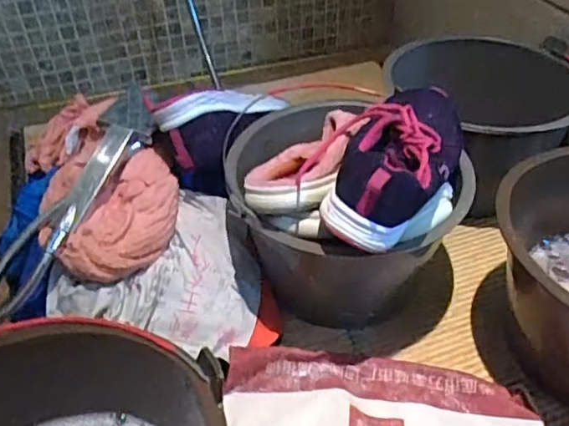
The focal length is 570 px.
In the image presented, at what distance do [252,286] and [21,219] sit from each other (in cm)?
31.6

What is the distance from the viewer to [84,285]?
0.648 meters

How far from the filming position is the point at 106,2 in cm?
104.3

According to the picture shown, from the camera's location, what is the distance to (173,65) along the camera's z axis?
44.84 inches

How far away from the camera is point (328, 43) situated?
1228mm

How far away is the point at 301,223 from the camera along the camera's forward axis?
55.3 cm

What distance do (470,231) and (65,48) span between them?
79.3 cm

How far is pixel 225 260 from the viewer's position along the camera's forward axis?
668mm

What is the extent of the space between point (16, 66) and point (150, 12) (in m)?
0.261

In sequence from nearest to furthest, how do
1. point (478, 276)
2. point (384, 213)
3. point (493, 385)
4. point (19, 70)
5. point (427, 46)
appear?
point (384, 213) < point (493, 385) < point (478, 276) < point (427, 46) < point (19, 70)

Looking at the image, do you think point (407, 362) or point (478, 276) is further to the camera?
point (478, 276)

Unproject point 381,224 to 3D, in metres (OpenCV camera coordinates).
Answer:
(0.085, 0.010, 0.500)

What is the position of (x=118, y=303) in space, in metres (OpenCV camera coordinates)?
(-0.181, 0.099, 0.630)

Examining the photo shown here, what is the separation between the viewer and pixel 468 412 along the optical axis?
584 mm

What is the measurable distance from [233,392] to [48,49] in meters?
0.766

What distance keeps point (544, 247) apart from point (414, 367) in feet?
0.722

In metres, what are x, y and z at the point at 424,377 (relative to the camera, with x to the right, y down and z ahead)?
(0.151, 0.177, 0.611)

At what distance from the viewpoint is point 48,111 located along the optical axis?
1102mm

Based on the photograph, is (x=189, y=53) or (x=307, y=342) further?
(x=189, y=53)

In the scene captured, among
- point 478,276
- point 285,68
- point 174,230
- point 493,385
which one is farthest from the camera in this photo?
point 285,68

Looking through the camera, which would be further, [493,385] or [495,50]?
[495,50]

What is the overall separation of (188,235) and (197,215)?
0.096 feet

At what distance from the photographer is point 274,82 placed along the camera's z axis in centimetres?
114.2
